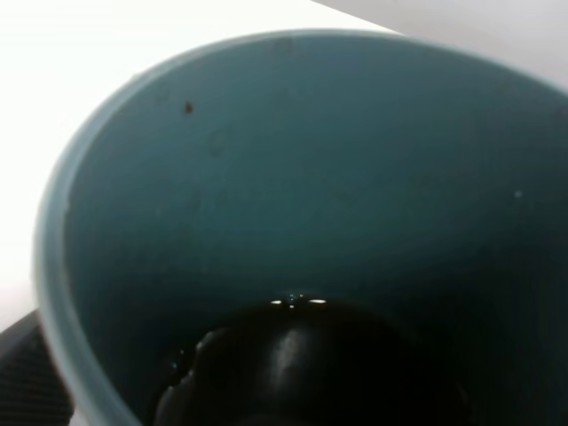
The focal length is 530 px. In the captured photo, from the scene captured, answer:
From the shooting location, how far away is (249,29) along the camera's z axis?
0.265 m

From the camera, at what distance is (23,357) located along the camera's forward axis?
0.319 feet

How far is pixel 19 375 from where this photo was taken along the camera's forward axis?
9.6cm

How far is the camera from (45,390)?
105 mm

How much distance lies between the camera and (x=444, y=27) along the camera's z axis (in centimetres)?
31.3

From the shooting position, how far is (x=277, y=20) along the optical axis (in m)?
0.276

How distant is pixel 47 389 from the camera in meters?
0.106

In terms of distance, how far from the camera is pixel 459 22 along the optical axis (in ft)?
1.021

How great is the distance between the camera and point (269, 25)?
0.271 meters
